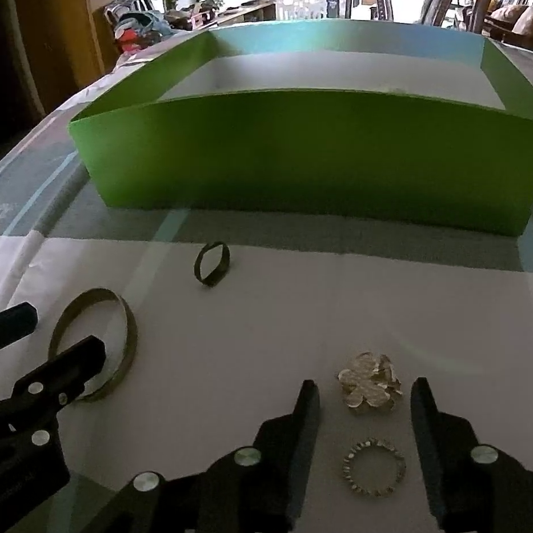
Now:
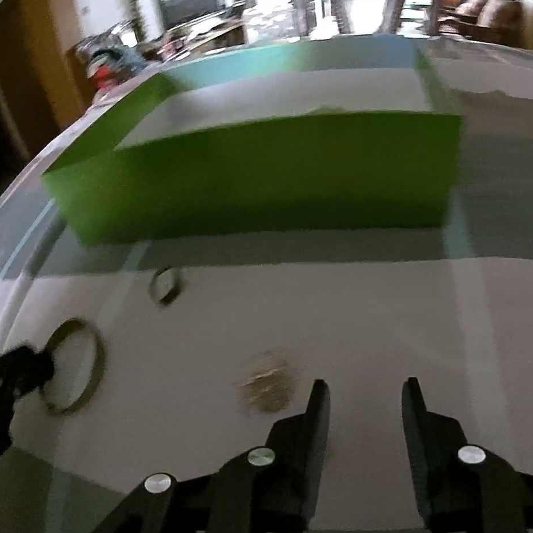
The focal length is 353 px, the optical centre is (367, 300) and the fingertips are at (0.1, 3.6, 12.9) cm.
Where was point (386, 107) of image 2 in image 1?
[465, 100]
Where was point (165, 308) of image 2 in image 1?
[209, 289]
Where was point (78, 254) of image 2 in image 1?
[100, 217]
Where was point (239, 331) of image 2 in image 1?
[301, 325]
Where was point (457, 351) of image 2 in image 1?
out of view
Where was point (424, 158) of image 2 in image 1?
[518, 162]
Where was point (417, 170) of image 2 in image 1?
[508, 174]
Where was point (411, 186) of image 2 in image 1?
[498, 189]
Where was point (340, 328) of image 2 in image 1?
[414, 333]
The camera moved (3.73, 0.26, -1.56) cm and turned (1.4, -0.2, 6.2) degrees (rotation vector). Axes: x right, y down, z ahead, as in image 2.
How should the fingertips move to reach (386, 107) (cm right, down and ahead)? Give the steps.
In image 1: (465, 100)
Lens distortion: too large to triangulate
Depth: about 26.7 cm
Right of the camera: about 1.6 cm
Down from the camera: about -16.4 cm
From the fingertips = (right, down, depth) - fingertips = (1.6, -16.4, 26.7) - (0.1, 3.6, 12.9) = (1.5, -20.0, 13.8) cm
Between the fingers? no
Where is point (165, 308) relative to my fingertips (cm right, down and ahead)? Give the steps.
In image 1: (209, 289)
Lens distortion: too large to triangulate
Depth: about 17.5 cm
Right of the camera: about -11.4 cm
Down from the camera: about 0.5 cm
From the fingertips = (right, down, depth) - fingertips = (-11.4, 0.5, 17.5) - (0.1, 3.6, 12.9) = (-11.5, -3.1, 4.6) cm
Between the fingers? no
